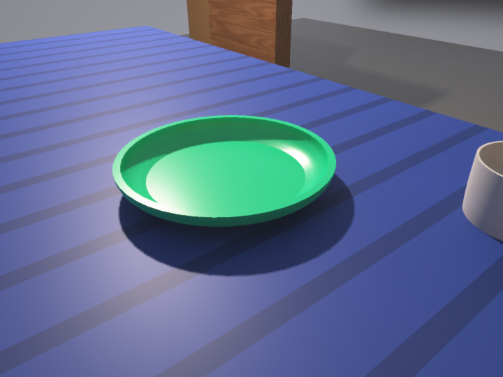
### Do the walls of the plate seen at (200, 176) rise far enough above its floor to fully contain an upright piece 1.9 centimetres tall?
no

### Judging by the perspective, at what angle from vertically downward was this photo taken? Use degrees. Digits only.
59

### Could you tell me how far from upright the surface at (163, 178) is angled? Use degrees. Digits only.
90

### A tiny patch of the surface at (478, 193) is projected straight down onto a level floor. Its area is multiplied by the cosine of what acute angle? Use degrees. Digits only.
88

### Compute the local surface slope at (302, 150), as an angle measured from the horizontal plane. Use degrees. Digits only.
32

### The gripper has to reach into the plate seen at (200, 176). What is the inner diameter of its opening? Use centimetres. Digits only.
12.6

